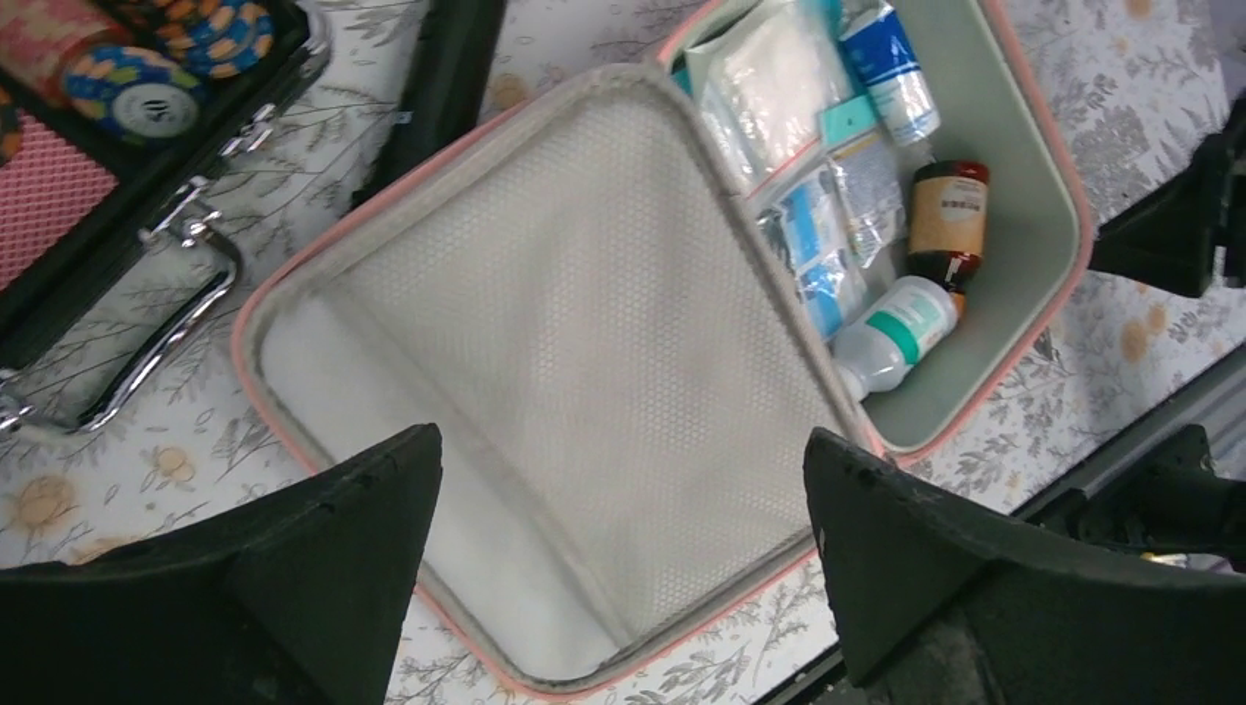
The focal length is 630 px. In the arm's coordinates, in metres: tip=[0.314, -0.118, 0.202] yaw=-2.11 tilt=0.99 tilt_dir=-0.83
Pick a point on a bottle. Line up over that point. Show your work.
Bottle: at (885, 344)
Going straight down, the gripper lands at: (491, 416)
Offset right in the image ≈ 0.226 m
Offset up in the image ≈ 0.041 m
Image right, in the arm's axes = (cos(yaw), sin(yaw)) = (cos(-2.11), sin(-2.11)) = (-0.513, -0.858)
Image up, in the arm's axes = (-sin(yaw), cos(yaw)) = (0.858, -0.513)
Move = offset right × image right + offset up × image up = 0.226 × (-0.513, -0.858) + 0.041 × (0.858, -0.513) = (-0.081, -0.215) m
Goal = tip + move = (0.314, -0.118) + (-0.081, -0.215) = (0.233, -0.333) m
Length of the move = √((-0.081)² + (-0.215)²) = 0.230 m
Already lined up (within 0.02 m)? 0.230 ≥ 0.02, so no
